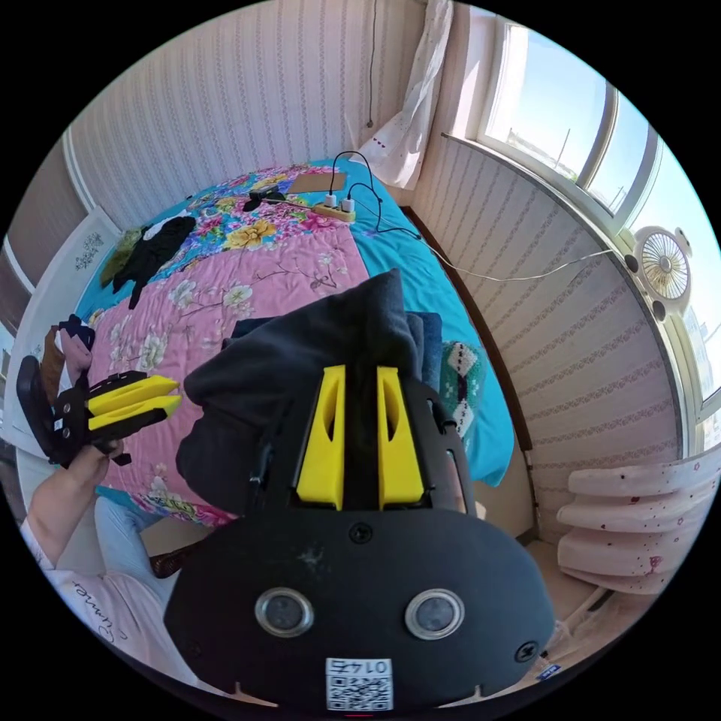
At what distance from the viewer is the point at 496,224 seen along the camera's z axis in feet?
2.47

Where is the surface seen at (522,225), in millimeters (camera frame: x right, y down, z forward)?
(688, -604, 612)

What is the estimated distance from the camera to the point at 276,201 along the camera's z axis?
30.22 inches

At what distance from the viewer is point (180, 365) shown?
0.45 meters

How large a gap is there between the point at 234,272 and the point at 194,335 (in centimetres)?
24.5

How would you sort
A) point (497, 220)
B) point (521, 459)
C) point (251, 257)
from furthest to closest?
point (521, 459) → point (497, 220) → point (251, 257)

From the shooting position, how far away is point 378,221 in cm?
67.3

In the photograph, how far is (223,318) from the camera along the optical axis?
507 mm

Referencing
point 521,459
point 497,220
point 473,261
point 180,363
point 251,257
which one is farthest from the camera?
point 473,261

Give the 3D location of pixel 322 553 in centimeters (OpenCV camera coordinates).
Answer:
(-0.9, 4.6, 3.9)

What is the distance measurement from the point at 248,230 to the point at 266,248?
0.20m

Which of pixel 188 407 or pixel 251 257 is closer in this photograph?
pixel 188 407

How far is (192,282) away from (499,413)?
99.8 cm

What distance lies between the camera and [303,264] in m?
0.58

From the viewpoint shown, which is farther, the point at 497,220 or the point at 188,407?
the point at 497,220

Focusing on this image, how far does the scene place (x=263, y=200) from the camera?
2.549 ft

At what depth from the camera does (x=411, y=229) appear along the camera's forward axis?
2.225ft

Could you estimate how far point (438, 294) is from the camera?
0.55m

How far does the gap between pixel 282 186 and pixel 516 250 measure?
121.8cm

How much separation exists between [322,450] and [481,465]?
1.438 ft

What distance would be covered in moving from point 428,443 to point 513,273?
1.08 meters

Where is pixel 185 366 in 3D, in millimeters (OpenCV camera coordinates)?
(-480, -2, 453)
